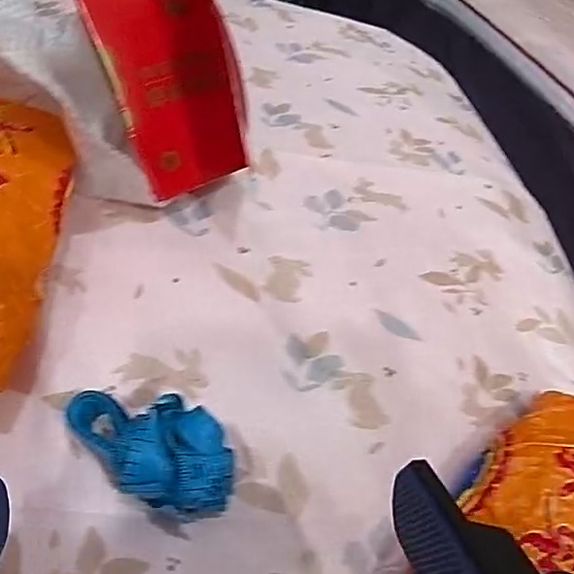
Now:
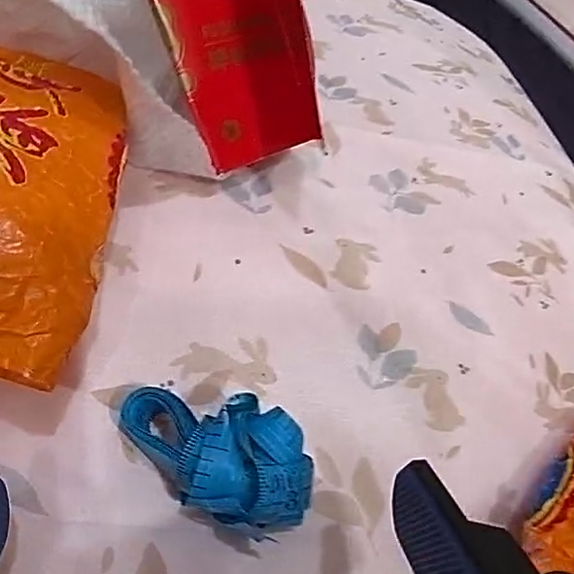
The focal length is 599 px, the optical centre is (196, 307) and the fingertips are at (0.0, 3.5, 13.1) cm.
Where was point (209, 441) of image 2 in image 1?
[138, 435]
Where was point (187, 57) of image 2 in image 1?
[129, 97]
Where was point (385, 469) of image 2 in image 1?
[308, 464]
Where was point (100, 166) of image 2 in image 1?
[46, 199]
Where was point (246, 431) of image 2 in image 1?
[171, 426]
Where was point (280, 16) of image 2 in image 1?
[213, 56]
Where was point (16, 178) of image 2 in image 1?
out of view
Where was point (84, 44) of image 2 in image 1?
[34, 89]
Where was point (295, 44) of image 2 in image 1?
[226, 81]
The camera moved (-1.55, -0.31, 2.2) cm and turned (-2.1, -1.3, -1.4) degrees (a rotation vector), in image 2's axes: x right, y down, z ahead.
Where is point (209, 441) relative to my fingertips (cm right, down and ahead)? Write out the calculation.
In image 1: (138, 435)
Lens distortion: small
Without the rotation = (138, 435) rotated by (2.1, 1.3, 1.4) degrees = (149, 411)
Disparity in x = 149 - 209 = -60 px
Pixels from centre = 149 - 196 = -47 px
Depth = (focal length · move right - pixels from centre · move ahead) / disparity = (599 · (-1.55) - (-47) · 2.2) / (-60) = (-928.45 - (-103.4)) / (-60) = -825.05 / (-60) = 13.8 cm
Right of the camera = (x - centre x) · depth / focal length = (209 - 196) · 13.8 / 599 = 0.3 cm
Down from the camera = (y - centre y) · depth / focal length = (441 - 307) · 13.8 / 599 = 3.1 cm
From the fingertips = (right, down, depth) - fingertips = (0.3, 3.1, 13.8) - (0.0, 3.5, 13.1) = (0.3, -0.4, 0.7) cm
Is that point where the fingertips would close? maybe
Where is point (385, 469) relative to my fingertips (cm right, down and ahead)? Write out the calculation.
In image 1: (308, 464)
Lens distortion: too large to triangulate
Depth by eye ≈ 16.2 cm
Right of the camera ≈ 5.4 cm
Down from the camera ≈ 4.7 cm
From the fingertips = (right, down, depth) - fingertips = (5.4, 4.7, 16.2) - (0.0, 3.5, 13.1) = (5.4, 1.2, 3.1) cm
Is that point where the fingertips would close? no
